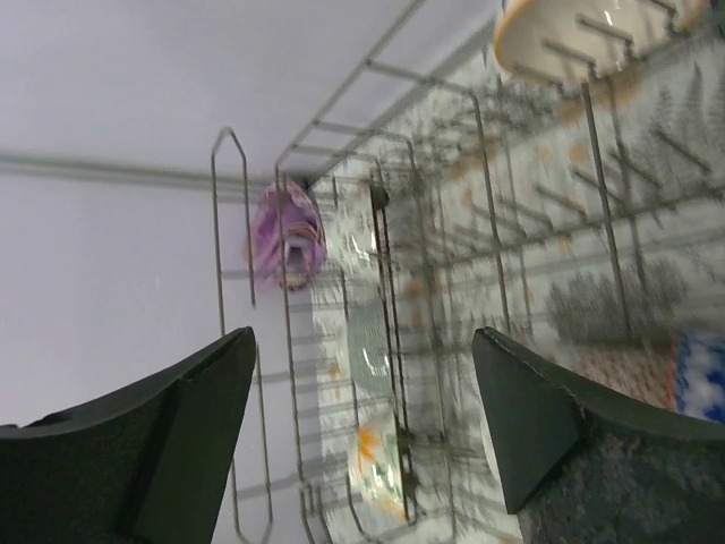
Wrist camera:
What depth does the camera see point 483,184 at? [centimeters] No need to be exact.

47 centimeters.

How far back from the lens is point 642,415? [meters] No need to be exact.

0.07 meters.

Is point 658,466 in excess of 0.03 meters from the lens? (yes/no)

Yes.

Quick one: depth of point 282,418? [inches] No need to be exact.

34 inches.

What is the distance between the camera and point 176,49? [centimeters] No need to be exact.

49 centimeters.

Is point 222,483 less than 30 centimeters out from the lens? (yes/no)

Yes.

